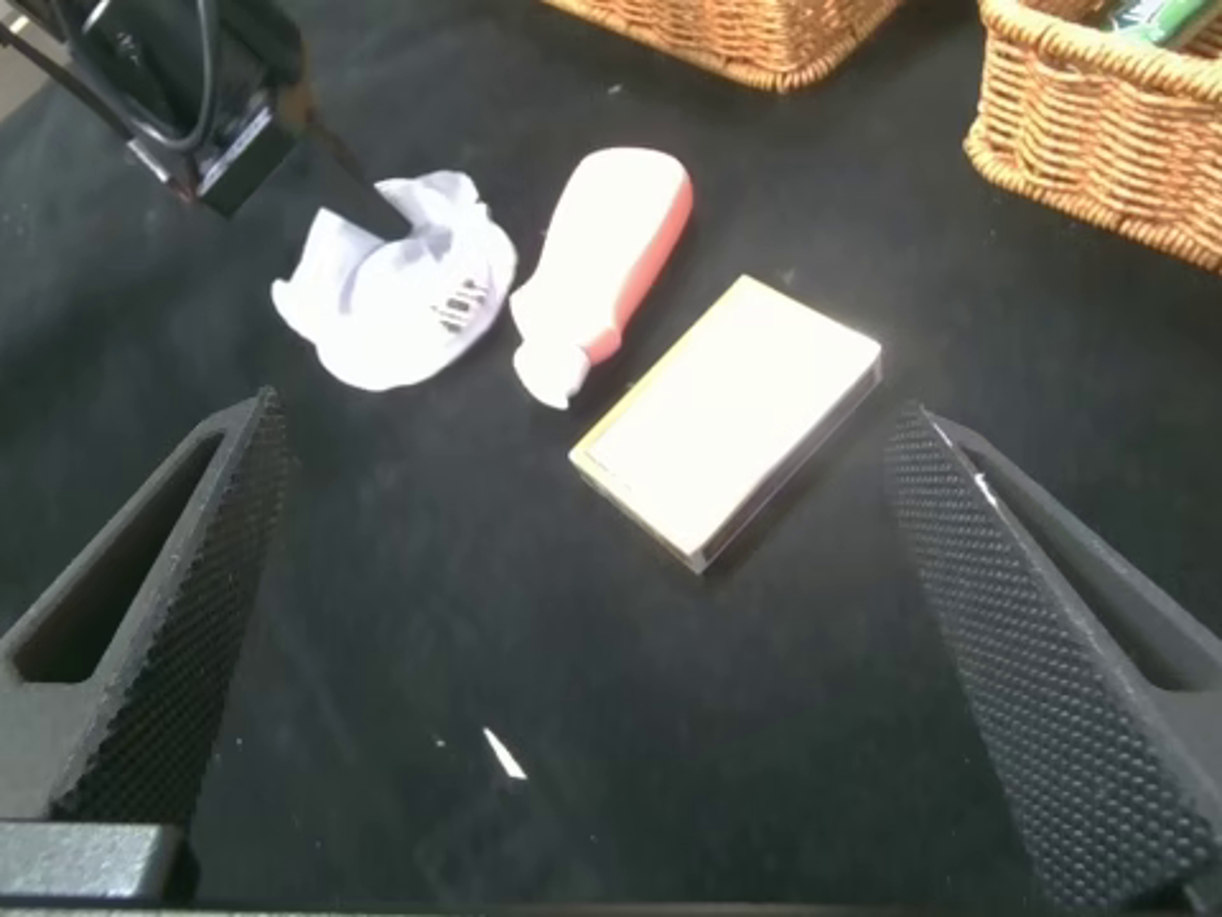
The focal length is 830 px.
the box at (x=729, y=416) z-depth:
0.282 m
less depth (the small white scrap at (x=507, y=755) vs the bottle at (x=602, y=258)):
the small white scrap
